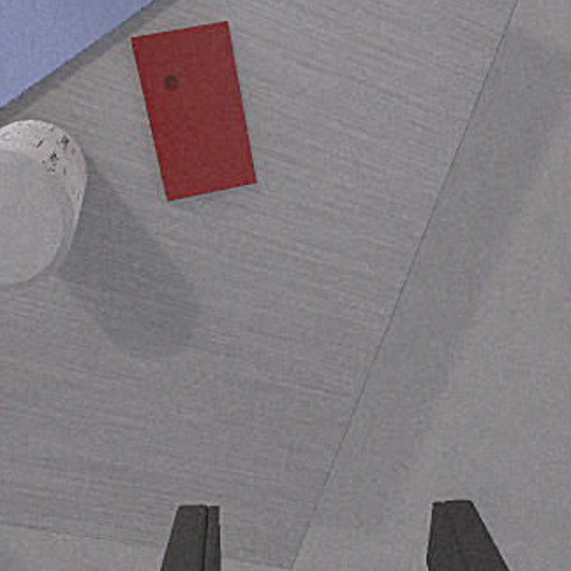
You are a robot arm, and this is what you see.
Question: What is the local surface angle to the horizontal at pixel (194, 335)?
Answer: 0 degrees.

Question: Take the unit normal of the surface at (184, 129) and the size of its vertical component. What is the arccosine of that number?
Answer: 0 degrees.

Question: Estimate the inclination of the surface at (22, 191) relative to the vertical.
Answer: 90 degrees.

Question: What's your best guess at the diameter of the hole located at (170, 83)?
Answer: 0.8 cm.

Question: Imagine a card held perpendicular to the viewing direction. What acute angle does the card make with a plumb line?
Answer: 68 degrees.

